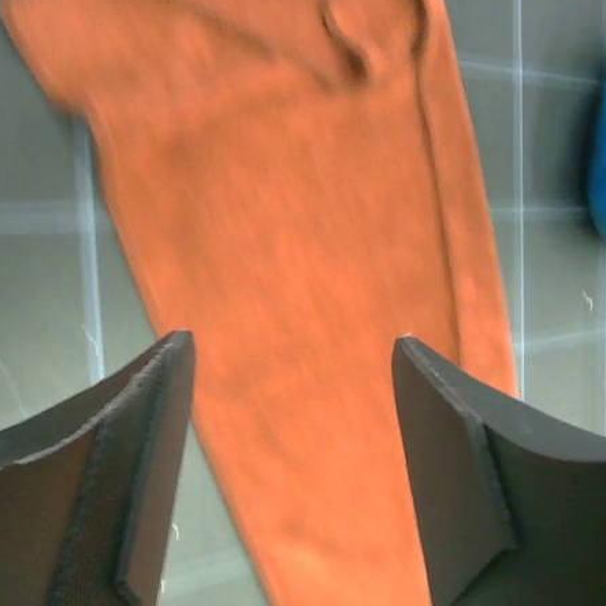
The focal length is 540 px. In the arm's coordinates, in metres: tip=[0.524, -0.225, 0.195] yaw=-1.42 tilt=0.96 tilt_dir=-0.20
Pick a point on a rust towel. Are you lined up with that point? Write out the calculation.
Rust towel: at (290, 167)
Spot straight below the gripper: (161, 313)
Offset right in the picture ≈ 0.077 m
Offset up in the picture ≈ 0.088 m
Picture right, in the arm's axes = (cos(yaw), sin(yaw)) = (cos(-1.42), sin(-1.42)) = (0.150, -0.989)
Picture up, in the arm's axes = (-sin(yaw), cos(yaw)) = (0.989, 0.150)
Move = offset right × picture right + offset up × picture up = 0.077 × (0.150, -0.989) + 0.088 × (0.989, 0.150) = (0.099, -0.063) m
New position = tip + move = (0.524, -0.225) + (0.099, -0.063) = (0.623, -0.288) m
Distance to move = √(0.099² + (-0.063)²) = 0.117 m
Lined up (within 0.02 m)? 0.117 ≥ 0.02, so no
